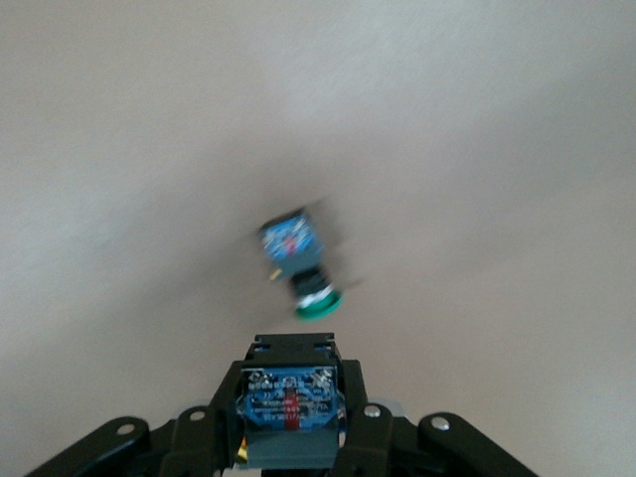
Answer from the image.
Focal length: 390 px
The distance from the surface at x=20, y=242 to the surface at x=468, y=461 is 35 centimeters.
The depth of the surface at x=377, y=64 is 26 centimeters.
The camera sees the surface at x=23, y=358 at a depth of 33 centimeters.
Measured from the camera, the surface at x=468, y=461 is 9 centimeters away.
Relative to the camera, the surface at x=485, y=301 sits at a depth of 32 centimeters.
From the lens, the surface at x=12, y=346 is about 33 centimeters away.
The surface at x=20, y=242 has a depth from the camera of 30 centimeters.
